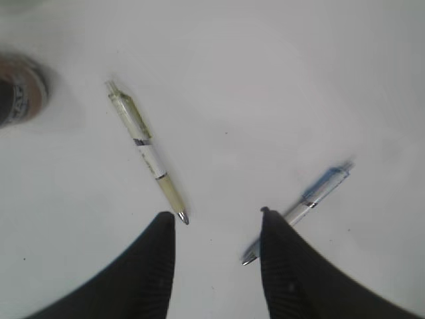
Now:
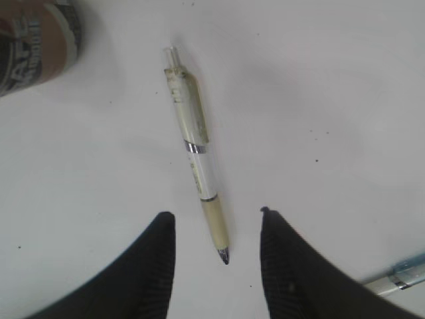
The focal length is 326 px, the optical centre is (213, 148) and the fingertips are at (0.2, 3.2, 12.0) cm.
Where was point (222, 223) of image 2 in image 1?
[175, 192]
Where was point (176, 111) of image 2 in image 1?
[123, 121]
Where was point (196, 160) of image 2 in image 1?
[145, 151]
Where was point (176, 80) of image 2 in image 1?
[117, 99]
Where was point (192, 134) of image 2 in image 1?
[138, 133]
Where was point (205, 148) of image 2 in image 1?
[150, 141]
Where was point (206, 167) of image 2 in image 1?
[154, 154]
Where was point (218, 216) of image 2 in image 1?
[171, 188]
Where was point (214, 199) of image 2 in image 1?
[164, 176]
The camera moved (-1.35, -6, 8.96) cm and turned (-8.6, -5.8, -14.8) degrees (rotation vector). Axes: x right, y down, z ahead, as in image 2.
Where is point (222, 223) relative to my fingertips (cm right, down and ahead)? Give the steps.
Same point in image 1: (175, 192)
Lens distortion: small
With the camera's turn undone = (175, 192) rotated by (8.6, 5.8, 14.8) degrees = (204, 136)
Parallax in y = 136 - 223 = -87 px
Pixels from centre = 136 - 148 = -12 px
Depth = (focal length * move down - pixels from centre * move ahead) / parallax = (326 * (-6) - (-12) * 8.96) / (-87) = (-1956 - (-107.52)) / (-87) = -1848.48 / (-87) = 21.2 cm
Right of the camera = (x - centre x) * depth / focal length = (222 - 213) * 21.2 / 326 = 0.6 cm
Down from the camera = (y - centre y) * depth / focal length = (223 - 148) * 21.2 / 326 = 4.9 cm
Offset = (right, down, depth) - fingertips = (0.6, 4.9, 21.2) - (0.2, 3.2, 12.0) = (0.4, 1.7, 9.2) cm
Would the fingertips close on that exact spot? no
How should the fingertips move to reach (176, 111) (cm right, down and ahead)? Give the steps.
Same point in image 1: (123, 121)
Lens distortion: small
With the camera's turn undone = (123, 121) rotated by (8.6, 5.8, 14.8) degrees = (172, 54)
Parallax in y = 54 - 111 = -57 px
Pixels from centre = 54 - 148 = -94 px
Depth = (focal length * move down - pixels from centre * move ahead) / parallax = (326 * (-6) - (-94) * 8.96) / (-57) = (-1956 - (-842.24)) / (-57) = -1113.76 / (-57) = 19.5 cm
Right of the camera = (x - centre x) * depth / focal length = (176 - 213) * 19.5 / 326 = -2.2 cm
Down from the camera = (y - centre y) * depth / focal length = (111 - 148) * 19.5 / 326 = -2.2 cm
Offset = (right, down, depth) - fingertips = (-2.2, -2.2, 19.5) - (0.2, 3.2, 12.0) = (-2.4, -5.4, 7.5) cm
Would the fingertips close on that exact spot? no
